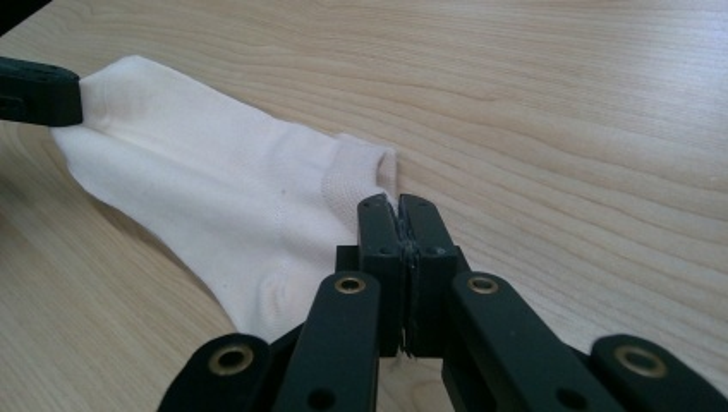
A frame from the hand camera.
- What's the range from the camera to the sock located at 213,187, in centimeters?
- about 15.0 cm
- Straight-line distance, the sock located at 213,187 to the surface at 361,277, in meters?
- about 0.099 m
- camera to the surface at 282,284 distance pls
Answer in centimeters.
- about 12.6 cm
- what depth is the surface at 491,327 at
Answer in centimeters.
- about 6.0 cm
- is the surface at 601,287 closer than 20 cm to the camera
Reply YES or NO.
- YES
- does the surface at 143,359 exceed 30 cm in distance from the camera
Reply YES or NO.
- NO
